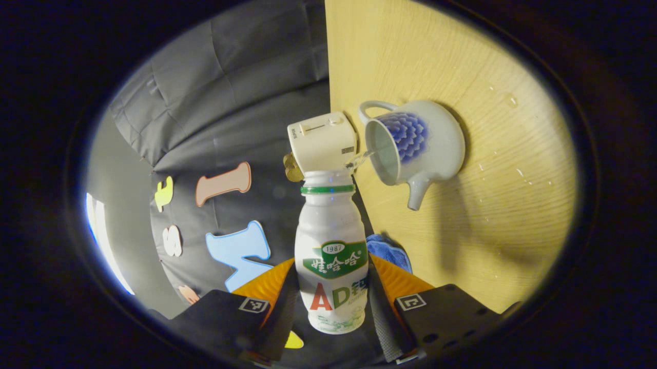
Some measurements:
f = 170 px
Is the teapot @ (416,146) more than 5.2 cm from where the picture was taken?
yes
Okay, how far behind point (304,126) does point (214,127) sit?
17.8 cm
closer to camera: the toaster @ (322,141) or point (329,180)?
point (329,180)
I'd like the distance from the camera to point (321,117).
38.5 cm
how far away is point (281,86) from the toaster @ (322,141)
40.1 cm
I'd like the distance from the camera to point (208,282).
47.1 cm
